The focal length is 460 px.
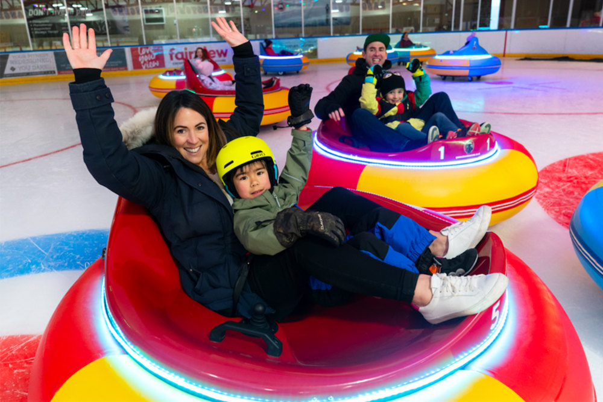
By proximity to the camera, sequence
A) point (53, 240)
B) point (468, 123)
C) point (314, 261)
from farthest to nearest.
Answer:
point (468, 123), point (53, 240), point (314, 261)

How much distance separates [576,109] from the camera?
16.5 ft

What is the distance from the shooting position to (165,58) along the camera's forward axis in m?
10.9

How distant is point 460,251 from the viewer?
1300 millimetres

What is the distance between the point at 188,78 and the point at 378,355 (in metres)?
4.30

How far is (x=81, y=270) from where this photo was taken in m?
2.03

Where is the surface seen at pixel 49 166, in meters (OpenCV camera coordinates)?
(-1.98, -0.27, 3.57)

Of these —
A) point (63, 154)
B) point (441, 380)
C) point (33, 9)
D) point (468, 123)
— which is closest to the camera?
point (441, 380)

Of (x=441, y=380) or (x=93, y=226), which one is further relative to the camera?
(x=93, y=226)

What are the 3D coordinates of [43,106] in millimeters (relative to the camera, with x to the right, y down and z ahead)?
(-3628, -1324, 6418)

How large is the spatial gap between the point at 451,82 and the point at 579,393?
7381mm

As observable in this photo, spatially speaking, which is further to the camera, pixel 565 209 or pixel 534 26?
pixel 534 26

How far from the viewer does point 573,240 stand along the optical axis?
1.67 metres

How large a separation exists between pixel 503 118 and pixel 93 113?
4.52 metres

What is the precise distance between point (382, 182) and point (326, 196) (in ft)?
2.26

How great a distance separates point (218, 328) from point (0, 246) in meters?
1.84

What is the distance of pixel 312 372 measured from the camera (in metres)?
0.85

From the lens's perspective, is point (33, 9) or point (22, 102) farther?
point (33, 9)

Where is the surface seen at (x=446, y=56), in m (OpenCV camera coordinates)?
(2.41, -2.39, 7.56)

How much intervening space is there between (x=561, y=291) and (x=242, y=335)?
135cm

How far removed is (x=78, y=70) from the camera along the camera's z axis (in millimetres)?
1084

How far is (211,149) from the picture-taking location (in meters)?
1.50

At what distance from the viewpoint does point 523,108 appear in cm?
520
